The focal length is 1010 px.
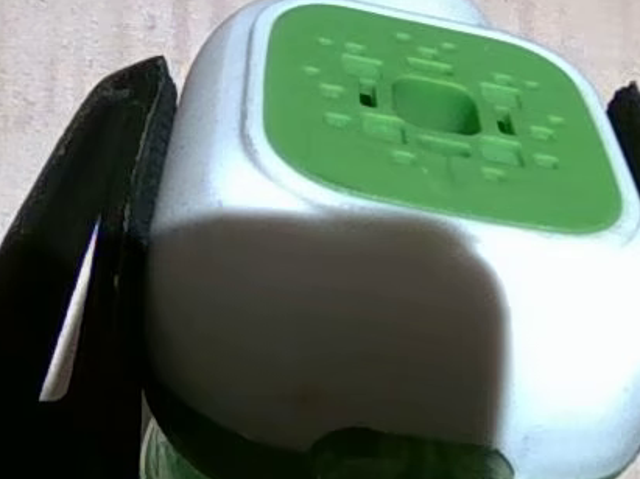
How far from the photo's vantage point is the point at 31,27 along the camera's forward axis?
0.684 feet

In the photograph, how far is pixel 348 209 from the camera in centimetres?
8.5

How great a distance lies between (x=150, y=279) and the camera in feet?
0.297

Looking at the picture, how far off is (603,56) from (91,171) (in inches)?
6.56

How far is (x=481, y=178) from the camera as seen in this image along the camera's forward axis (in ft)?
0.301

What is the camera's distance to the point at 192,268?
3.40 inches

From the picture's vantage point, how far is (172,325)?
3.46 inches

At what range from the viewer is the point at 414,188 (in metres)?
0.089

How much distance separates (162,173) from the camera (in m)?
0.098

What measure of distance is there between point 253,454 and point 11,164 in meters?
0.131

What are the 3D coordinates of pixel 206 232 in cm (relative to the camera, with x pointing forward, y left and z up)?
(8.6, 1.0, 0.1)

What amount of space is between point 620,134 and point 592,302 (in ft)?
0.104

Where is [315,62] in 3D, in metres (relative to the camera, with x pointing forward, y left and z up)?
(0.098, 0.001, 0.018)

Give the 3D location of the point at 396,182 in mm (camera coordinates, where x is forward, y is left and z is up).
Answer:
(88, -7, 5)

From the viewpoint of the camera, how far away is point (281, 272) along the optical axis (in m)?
0.084

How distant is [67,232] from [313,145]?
24 millimetres
